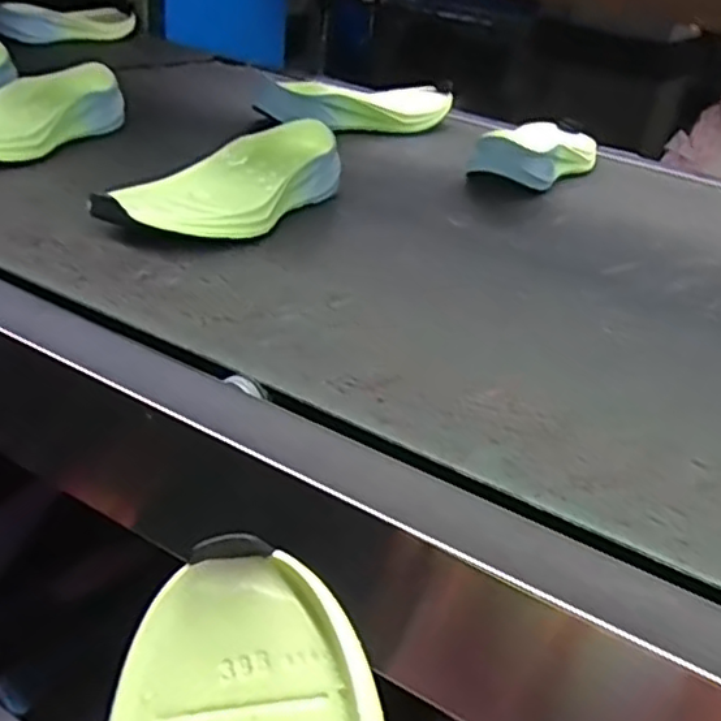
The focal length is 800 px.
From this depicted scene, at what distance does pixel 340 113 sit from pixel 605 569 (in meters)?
0.715

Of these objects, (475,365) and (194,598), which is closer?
(194,598)

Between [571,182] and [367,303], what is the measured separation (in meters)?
0.451

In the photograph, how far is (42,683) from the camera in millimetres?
875

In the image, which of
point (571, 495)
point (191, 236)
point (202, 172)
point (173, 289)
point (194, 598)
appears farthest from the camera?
point (202, 172)

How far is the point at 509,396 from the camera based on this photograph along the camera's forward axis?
45.3 cm

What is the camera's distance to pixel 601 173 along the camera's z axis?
940 millimetres

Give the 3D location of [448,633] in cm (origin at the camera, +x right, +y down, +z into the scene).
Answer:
(7.4, 23.0, 66.2)

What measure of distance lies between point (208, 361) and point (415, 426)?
0.127 m

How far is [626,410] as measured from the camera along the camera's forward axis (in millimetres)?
457

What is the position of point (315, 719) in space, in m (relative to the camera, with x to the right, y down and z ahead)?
(-0.016, 0.130, 0.285)

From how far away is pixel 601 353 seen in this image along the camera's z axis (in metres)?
0.520

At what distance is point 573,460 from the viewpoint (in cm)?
40.9

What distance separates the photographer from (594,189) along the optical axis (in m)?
0.872

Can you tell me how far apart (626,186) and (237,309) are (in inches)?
22.14

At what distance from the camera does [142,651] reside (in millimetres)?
292

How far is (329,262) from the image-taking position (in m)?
0.591

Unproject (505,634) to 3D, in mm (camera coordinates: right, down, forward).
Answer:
(122, 231, 657)

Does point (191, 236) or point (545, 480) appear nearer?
point (545, 480)

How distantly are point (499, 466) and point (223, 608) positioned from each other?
0.543 ft

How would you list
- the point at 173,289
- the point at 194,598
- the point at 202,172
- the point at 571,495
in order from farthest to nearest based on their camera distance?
1. the point at 202,172
2. the point at 173,289
3. the point at 571,495
4. the point at 194,598

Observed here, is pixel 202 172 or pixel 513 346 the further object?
pixel 202 172

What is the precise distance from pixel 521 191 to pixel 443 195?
0.101 meters
